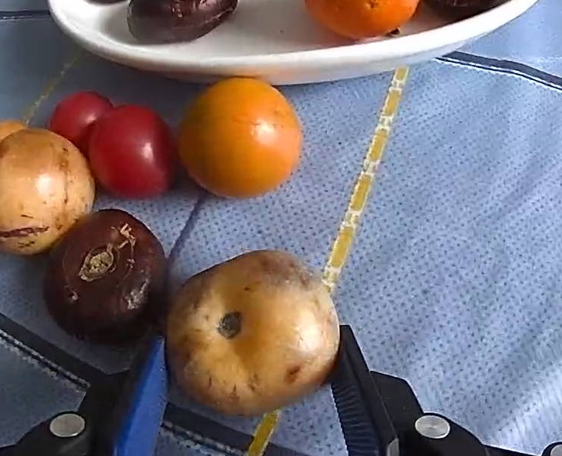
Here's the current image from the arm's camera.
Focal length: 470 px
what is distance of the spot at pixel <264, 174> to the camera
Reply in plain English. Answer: The spot at pixel <264, 174> sits about 13.7 cm away.
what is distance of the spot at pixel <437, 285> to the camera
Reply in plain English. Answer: The spot at pixel <437, 285> sits about 13.5 cm away.
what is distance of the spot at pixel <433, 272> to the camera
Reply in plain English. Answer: The spot at pixel <433, 272> sits about 13.7 cm away.
